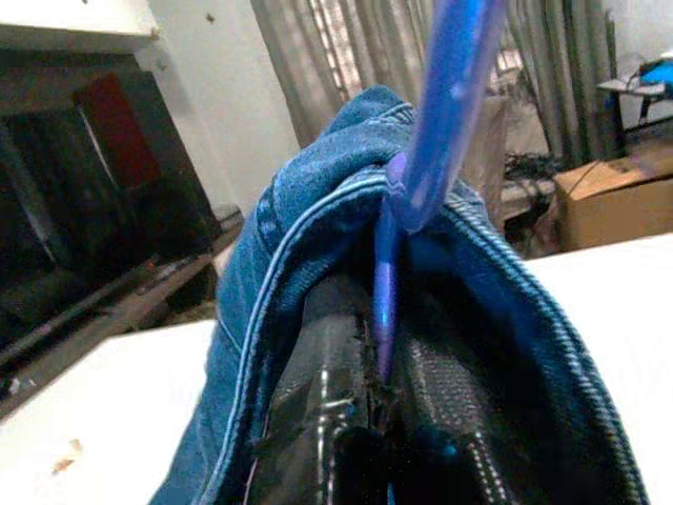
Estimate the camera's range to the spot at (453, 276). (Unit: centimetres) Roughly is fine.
8 centimetres or so.

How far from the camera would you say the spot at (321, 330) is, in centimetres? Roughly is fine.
Maybe 7 centimetres.

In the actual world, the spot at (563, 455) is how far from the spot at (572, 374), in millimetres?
Around 13 millimetres.

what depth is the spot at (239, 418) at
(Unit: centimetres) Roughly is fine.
Its depth is about 9 centimetres.

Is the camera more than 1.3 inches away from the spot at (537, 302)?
Yes

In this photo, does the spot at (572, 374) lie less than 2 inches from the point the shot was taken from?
No

